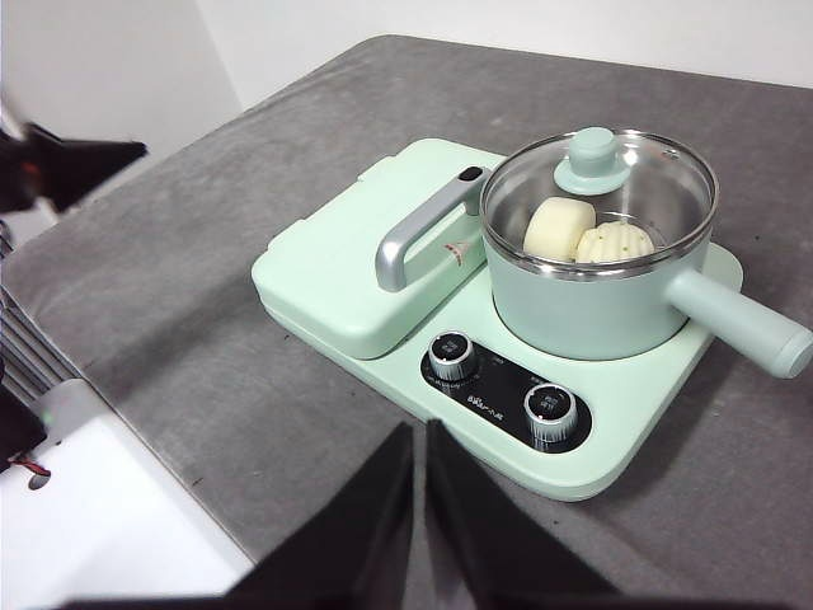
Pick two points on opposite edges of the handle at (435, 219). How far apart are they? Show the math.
Actual size ≈ 13.2 cm
Opposite edges: (377, 278), (486, 169)
Size in pixels = √((486 − 377)² + (278 − 169)²) = 154 px
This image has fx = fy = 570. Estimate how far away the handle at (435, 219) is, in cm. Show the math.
Depth = focal length × actual size / size in pixels = 570 × 13.2 / 154 = 48.9 cm
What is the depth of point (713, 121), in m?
0.682
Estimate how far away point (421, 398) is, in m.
0.418
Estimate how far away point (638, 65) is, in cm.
81.6
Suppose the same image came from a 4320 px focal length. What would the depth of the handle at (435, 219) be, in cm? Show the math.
Depth = focal length × actual size / size in pixels = 4320 × 13.2 / 154 = 370.3 cm
